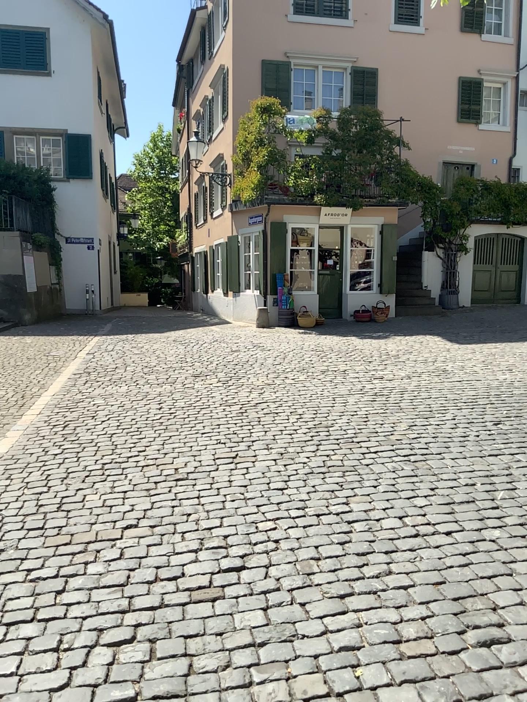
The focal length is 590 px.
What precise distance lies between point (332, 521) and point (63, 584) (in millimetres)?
1547

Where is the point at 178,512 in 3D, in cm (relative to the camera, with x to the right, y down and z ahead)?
(-56, 106, 380)

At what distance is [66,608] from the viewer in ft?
8.93

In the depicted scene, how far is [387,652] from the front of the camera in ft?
7.71

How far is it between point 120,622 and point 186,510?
4.04 ft

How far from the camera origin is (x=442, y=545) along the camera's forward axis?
320cm

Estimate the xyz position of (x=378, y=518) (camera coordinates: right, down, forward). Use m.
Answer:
(0.69, 1.03, 3.56)

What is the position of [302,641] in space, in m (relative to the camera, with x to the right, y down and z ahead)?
(0.16, 1.22, 2.44)

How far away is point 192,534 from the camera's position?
136 inches

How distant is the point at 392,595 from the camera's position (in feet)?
9.02

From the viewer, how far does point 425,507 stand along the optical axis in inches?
144

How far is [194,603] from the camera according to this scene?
9.00 feet

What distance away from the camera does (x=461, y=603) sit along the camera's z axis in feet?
8.77

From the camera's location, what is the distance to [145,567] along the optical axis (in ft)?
10.1
